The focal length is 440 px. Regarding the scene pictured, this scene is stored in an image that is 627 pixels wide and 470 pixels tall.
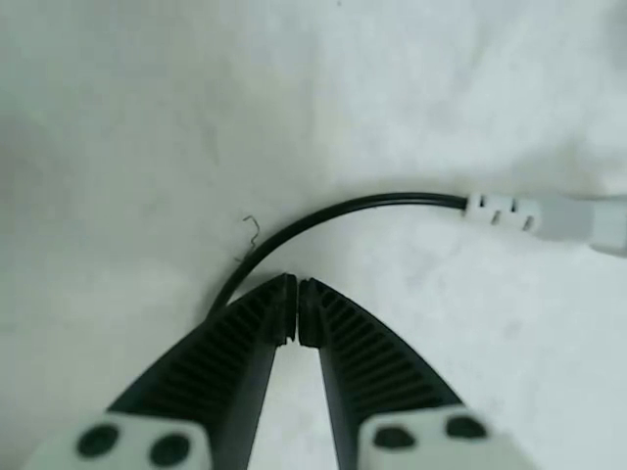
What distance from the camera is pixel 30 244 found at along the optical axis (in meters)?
0.14

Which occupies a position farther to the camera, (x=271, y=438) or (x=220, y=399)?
(x=271, y=438)

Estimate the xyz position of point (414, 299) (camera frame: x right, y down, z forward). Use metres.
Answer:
(0.033, 0.023, 0.157)

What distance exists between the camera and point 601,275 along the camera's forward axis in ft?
0.52

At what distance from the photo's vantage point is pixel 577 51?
13.4 cm

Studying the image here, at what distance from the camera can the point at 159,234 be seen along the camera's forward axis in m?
0.14

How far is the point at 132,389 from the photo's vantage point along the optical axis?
0.09m

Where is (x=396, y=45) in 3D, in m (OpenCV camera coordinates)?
(0.021, -0.055, 0.129)

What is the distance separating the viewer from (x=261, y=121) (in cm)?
13.2

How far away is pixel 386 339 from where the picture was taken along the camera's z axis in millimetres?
103

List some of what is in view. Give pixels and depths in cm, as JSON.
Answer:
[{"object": "ribbed collar", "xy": [505, 209], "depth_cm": 14.3}]

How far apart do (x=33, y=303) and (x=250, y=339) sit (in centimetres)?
9.1

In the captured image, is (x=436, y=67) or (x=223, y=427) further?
(x=436, y=67)

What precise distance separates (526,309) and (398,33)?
0.10 metres

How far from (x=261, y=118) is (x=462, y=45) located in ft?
0.21

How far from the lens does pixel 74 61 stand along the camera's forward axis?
12.4 centimetres

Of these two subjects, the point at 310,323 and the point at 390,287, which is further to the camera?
the point at 390,287

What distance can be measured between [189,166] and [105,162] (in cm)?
2.5
